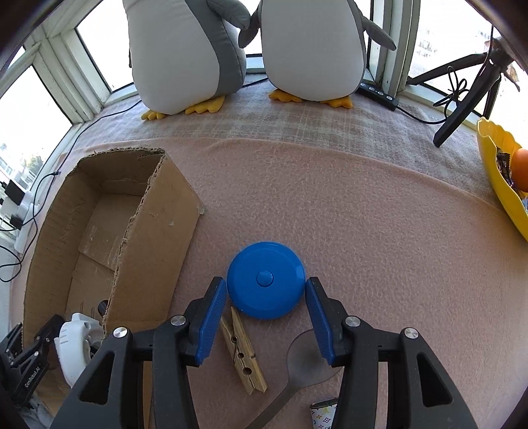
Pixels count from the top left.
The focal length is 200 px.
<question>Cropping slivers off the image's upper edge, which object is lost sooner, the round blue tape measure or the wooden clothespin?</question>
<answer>the round blue tape measure</answer>
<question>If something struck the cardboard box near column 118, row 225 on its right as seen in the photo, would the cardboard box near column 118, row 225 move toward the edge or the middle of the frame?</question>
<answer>the edge</answer>
